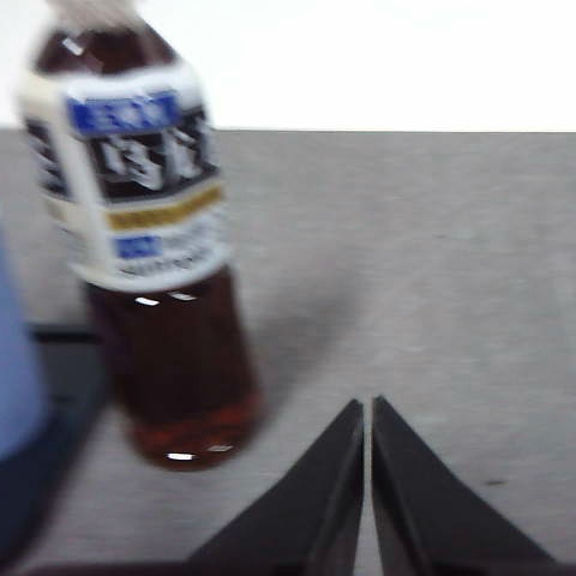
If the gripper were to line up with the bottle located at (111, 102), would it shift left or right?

Left

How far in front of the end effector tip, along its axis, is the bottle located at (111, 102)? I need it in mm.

74mm

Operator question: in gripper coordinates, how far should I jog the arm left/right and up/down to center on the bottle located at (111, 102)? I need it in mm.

Left: 80mm, up: 64mm

